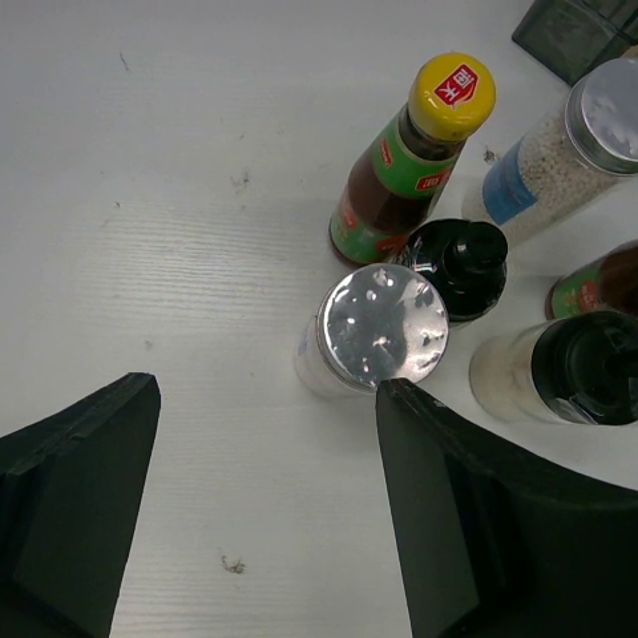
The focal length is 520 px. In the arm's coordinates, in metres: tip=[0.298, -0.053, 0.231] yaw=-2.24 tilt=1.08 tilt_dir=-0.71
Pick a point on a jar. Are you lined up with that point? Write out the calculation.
Jar: pixel (625, 118)
Spot straight below the gripper: (250, 412)
Gap right in the picture ≈ 0.176 m
Gap up in the picture ≈ 0.137 m
Picture right, in the arm's axes = (cos(yaw), sin(yaw)) = (cos(-2.24), sin(-2.24)) = (-0.620, -0.784)
Picture up, in the arm's axes = (-sin(yaw), cos(yaw)) = (0.784, -0.620)
Move = gap right × picture right + gap up × picture up = 0.176 × (-0.620, -0.784) + 0.137 × (0.784, -0.620) = (-0.002, -0.223) m
Goal = tip + move = (0.298, -0.053) + (-0.002, -0.223) = (0.296, -0.276) m
Distance to move = √((-0.002)² + (-0.223)²) = 0.223 m
Lined up (within 0.02 m)? 0.223 ≥ 0.02, so no
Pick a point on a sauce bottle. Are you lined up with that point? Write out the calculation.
Sauce bottle: pixel (398, 180)
Spot straight below the gripper: (250, 412)
Gap right in the picture ≈ 0.066 m
Gap up in the picture ≈ 0.107 m
Picture right, in the arm's axes = (cos(yaw), sin(yaw)) = (cos(-2.24), sin(-2.24)) = (-0.620, -0.784)
Picture up, in the arm's axes = (-sin(yaw), cos(yaw)) = (0.784, -0.620)
Move = gap right × picture right + gap up × picture up = 0.066 × (-0.620, -0.784) + 0.107 × (0.784, -0.620) = (0.043, -0.118) m
Goal = tip + move = (0.298, -0.053) + (0.043, -0.118) = (0.341, -0.171) m
Distance to move = √(0.043² + (-0.118)²) = 0.126 m
Lined up (within 0.02 m)? 0.126 ≥ 0.02, so no
